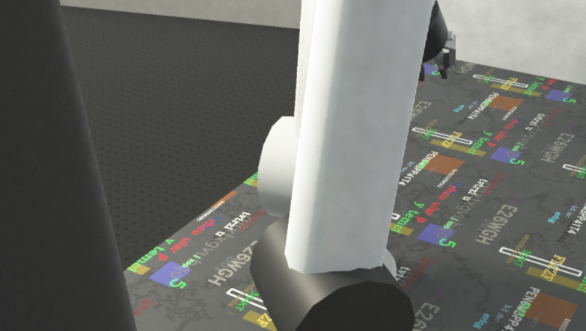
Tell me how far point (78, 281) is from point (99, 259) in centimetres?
1.3

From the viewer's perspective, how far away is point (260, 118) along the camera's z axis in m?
2.971

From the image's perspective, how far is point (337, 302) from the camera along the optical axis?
2.101 feet

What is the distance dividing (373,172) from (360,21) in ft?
0.387

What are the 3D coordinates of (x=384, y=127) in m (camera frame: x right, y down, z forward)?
(0.067, -0.028, 0.600)

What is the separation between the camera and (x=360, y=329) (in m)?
0.662

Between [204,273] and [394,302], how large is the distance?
0.345m

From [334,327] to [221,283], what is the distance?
12.01 inches

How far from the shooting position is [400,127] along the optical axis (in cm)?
61.0

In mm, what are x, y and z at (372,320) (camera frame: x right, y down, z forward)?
(64, 125, 662)

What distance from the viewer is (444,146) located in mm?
1197

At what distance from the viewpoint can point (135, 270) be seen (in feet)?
3.161

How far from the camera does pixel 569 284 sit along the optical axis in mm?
908

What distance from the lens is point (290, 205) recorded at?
81.8cm

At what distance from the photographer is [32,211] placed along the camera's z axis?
30.4cm

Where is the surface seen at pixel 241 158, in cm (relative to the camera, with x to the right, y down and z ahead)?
(-17.2, -2.5, 271.8)
